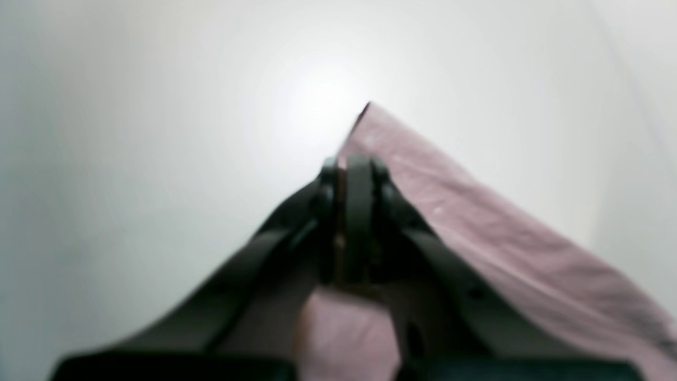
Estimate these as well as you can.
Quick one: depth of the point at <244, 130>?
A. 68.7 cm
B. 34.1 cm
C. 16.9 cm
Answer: C
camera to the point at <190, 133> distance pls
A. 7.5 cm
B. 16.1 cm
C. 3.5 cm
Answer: B
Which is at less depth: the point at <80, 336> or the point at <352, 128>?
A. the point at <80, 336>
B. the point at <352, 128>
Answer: A
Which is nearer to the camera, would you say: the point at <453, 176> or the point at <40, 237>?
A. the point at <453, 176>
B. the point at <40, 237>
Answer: B
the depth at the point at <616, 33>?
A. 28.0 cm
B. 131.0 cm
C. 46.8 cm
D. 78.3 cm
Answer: A
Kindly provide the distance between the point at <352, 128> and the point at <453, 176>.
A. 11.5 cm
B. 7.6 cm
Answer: B
